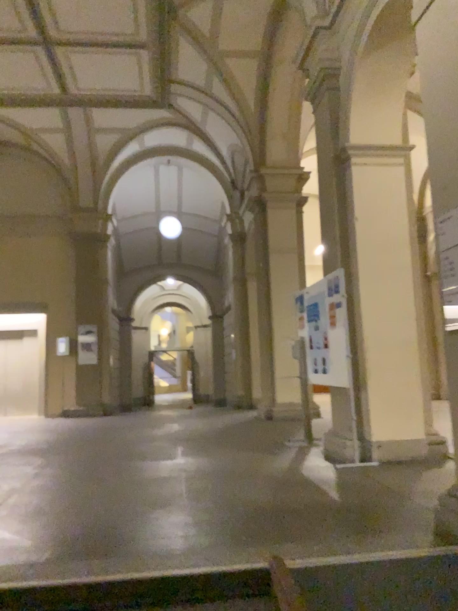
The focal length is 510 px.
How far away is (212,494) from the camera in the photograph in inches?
154

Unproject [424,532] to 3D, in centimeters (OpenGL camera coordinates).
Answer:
(111, -132, -289)

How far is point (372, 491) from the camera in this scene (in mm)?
3795

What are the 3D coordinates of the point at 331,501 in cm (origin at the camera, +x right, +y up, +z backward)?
(73, -143, -360)

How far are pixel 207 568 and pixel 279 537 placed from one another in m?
0.53

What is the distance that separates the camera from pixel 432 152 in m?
3.08

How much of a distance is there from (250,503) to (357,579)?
4.44 ft

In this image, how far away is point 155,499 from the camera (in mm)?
3846

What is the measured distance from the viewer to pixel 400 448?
4883 millimetres

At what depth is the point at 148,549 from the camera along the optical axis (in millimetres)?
2826

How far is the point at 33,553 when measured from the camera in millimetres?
2859

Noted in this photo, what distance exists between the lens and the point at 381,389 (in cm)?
493

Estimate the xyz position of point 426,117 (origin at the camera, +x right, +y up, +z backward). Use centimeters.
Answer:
(119, 109, -305)

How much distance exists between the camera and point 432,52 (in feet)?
9.71
